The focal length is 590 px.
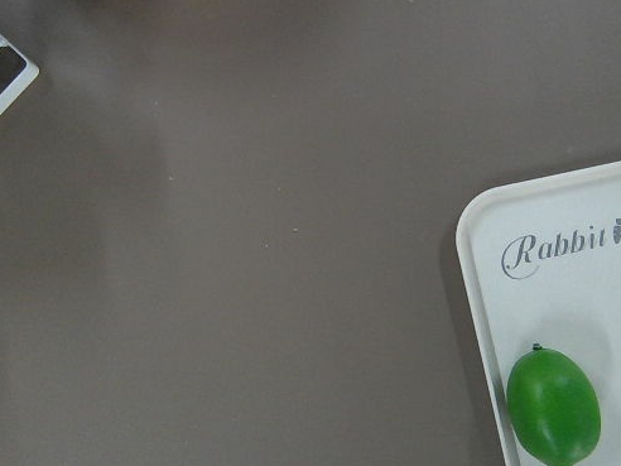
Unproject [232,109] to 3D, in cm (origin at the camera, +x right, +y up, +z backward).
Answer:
(-5.3, 8.5, -40.3)

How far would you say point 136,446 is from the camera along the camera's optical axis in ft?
1.28

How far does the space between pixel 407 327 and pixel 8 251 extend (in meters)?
0.27

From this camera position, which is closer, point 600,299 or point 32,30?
point 600,299

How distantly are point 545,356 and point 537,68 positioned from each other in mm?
195

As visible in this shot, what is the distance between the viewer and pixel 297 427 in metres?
0.39

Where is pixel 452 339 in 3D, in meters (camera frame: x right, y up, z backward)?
(0.095, -0.071, -0.388)

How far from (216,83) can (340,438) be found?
9.92 inches

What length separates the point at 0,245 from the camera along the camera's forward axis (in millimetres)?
403

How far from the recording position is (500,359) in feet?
1.26

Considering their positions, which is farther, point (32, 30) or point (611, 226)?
point (32, 30)

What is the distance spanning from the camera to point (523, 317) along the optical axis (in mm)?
385

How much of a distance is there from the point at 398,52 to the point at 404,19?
0.02 meters

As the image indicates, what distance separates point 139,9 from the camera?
1.343 feet

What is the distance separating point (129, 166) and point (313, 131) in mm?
127

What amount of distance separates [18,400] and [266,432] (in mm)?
164

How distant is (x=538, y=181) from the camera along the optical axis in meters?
0.39

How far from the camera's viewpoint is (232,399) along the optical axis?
0.39 meters

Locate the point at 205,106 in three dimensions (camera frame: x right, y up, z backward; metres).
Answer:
(-0.072, 0.086, -0.403)

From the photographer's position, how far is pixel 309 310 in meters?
0.39
